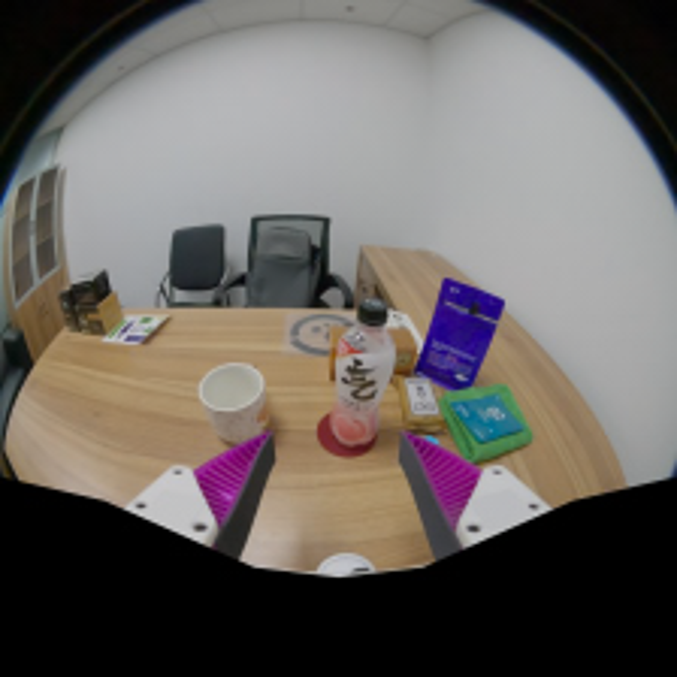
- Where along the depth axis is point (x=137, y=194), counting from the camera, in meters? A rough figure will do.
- It's roughly 1.23 m from the lens.
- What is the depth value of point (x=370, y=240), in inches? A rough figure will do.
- 64 in or so.
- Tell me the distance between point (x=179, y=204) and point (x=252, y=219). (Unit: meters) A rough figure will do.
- Roughly 0.68 m in a straight line.
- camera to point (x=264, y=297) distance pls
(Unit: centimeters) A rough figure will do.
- Around 119 cm.
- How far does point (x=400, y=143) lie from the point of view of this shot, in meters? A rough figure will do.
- The camera is 1.30 m from point (x=400, y=143).
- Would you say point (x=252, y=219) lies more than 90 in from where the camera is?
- No.
